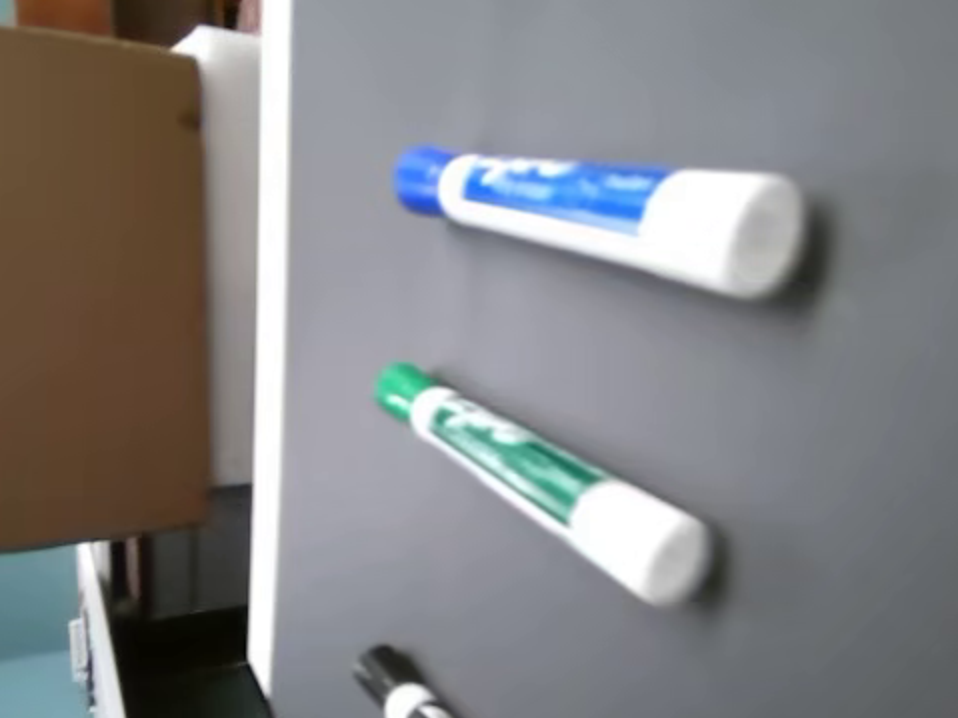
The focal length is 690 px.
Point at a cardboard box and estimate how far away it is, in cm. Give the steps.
Pixel: (29, 281)
Edge pixels: (21, 28), (83, 541)
Size in pixels = √((83 − 21)² + (541 − 28)²) = 517 px
Real size ≈ 41.7 cm
Depth = focal length × real size ÷ size in pixels = 690 × 41.7 ÷ 517 = 55.7 cm
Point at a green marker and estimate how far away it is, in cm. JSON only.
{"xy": [535, 481], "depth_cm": 15.4}
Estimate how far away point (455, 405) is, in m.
0.19
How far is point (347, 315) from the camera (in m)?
0.28
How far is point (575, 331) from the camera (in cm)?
16.1
